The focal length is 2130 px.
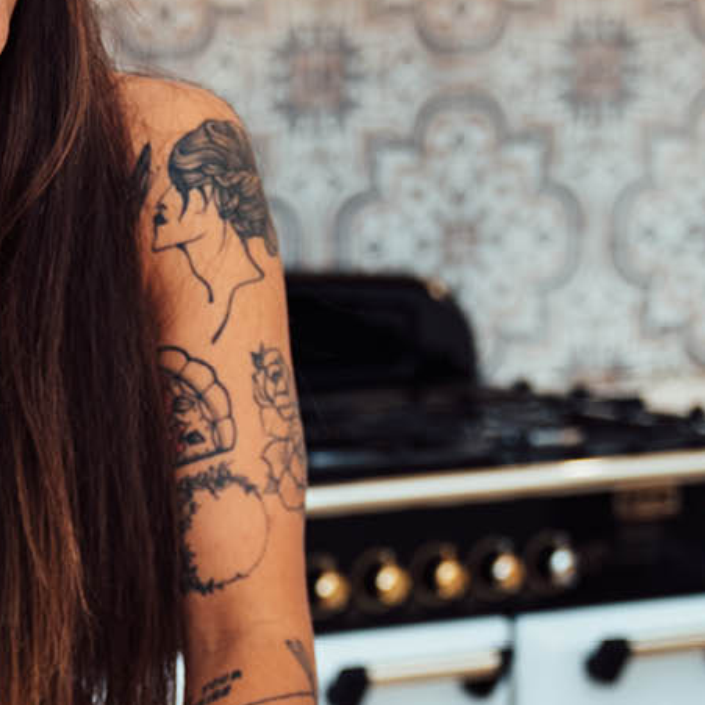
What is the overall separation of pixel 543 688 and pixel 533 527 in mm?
196

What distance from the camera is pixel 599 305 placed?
10.8ft

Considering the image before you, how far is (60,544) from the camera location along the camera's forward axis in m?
1.28

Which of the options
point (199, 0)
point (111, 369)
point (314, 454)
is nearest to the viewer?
point (111, 369)

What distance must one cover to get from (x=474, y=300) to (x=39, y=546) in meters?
1.97

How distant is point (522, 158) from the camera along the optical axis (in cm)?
321

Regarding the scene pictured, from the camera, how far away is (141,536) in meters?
1.32

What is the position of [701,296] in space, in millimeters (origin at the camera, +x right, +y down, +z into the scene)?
(538, -87, 3368)

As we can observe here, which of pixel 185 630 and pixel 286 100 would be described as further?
pixel 286 100

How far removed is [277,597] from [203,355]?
0.53ft

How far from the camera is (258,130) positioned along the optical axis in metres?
3.03

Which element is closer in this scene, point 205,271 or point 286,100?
point 205,271

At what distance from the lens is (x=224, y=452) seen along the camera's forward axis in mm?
1351

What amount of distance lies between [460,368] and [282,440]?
1.71 m

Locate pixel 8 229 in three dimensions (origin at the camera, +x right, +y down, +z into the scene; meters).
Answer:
(-0.22, -0.08, 1.35)

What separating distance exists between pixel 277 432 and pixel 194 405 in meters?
0.06

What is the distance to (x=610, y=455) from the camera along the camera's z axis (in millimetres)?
2585

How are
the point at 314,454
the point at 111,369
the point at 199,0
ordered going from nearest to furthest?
the point at 111,369, the point at 314,454, the point at 199,0

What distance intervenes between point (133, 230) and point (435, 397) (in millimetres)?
1642

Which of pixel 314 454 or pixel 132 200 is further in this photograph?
pixel 314 454

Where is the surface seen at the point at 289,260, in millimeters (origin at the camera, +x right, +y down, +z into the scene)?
(-90, -133, 3078)

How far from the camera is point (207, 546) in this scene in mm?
1342

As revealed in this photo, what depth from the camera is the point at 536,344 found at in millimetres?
3247
